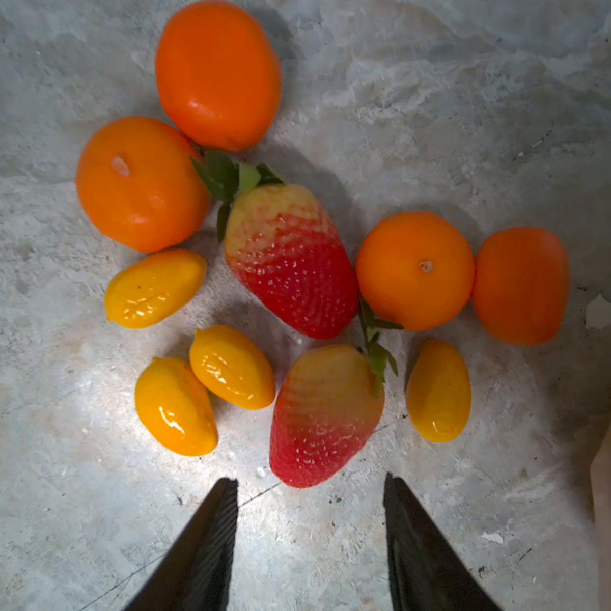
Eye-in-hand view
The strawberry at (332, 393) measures 37mm across.
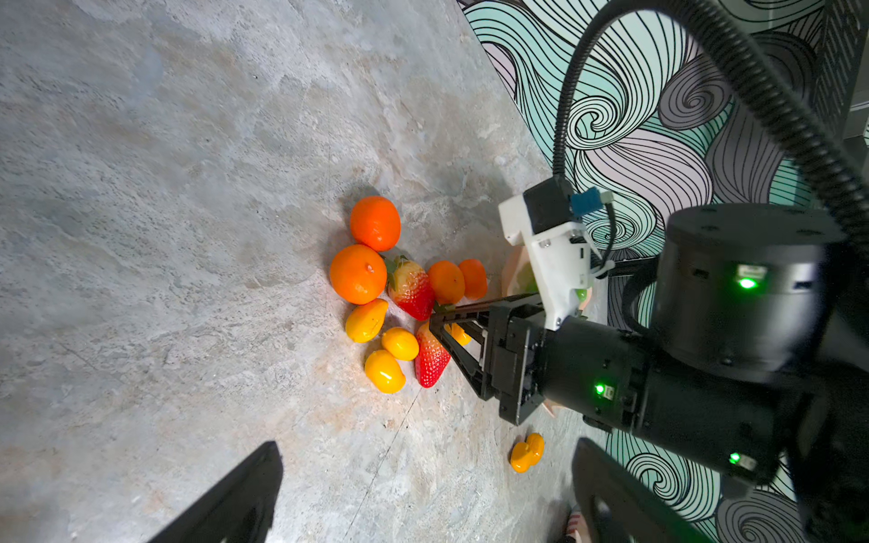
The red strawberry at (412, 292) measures 37mm across.
